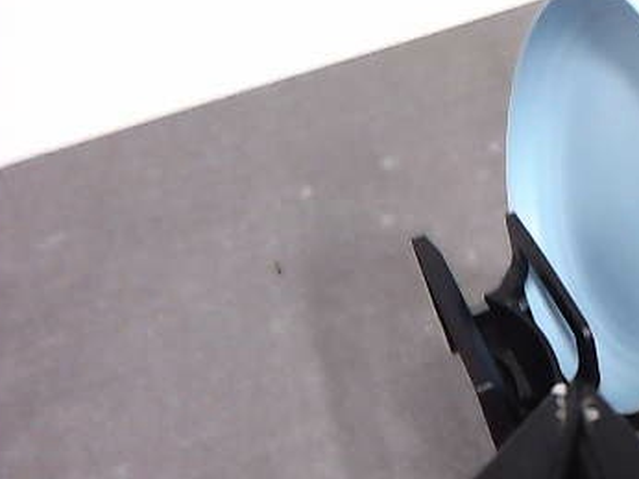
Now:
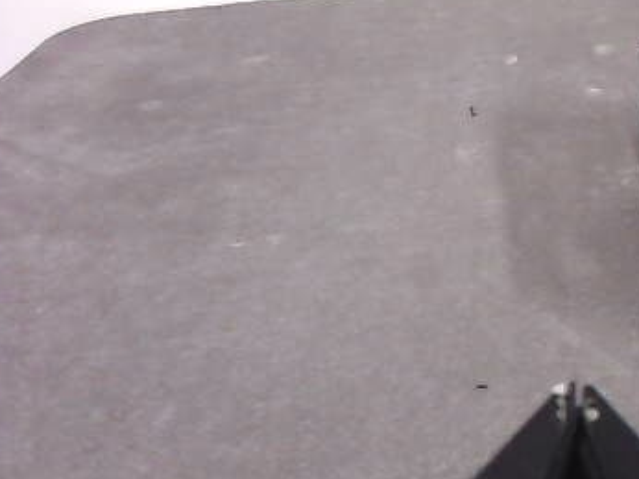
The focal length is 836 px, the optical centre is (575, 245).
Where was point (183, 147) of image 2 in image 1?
[8, 373]
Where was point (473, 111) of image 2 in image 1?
[279, 268]
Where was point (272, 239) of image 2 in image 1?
[119, 471]
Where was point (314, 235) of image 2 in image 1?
[158, 457]
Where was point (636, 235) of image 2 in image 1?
[442, 390]
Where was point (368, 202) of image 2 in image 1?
[200, 405]
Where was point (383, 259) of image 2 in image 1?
[226, 471]
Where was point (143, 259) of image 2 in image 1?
out of view
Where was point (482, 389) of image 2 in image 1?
out of view
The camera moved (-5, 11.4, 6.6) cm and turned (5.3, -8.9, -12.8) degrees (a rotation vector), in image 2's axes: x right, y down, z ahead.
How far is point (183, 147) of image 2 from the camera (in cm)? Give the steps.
Same point in image 1: (8, 373)
Lens distortion: small
Without the rotation = (8, 373) rotated by (-5.3, 8.9, 12.8) degrees = (154, 332)
Parallax in y = 332 - 147 = 185 px
Pixels from centre = 332 - 245 = 87 px
Depth = (focal length * move down - pixels from centre * move ahead) / parallax = (836 * 11.4 - 87 * 6.6) / 185 = (9530.4 - 574.2) / 185 = 8956.2 / 185 = 48.4 cm
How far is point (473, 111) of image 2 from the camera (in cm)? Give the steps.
Same point in image 1: (279, 268)
Lens distortion: small
Without the rotation = (279, 268) rotated by (-5.3, 8.9, 12.8) degrees = (411, 293)
Parallax in y = 293 - 111 = 182 px
Pixels from centre = 293 - 245 = 48 px
Depth = (focal length * move down - pixels from centre * move ahead) / parallax = (836 * 11.4 - 48 * 6.6) / 182 = (9530.4 - 316.8) / 182 = 9213.6 / 182 = 50.6 cm
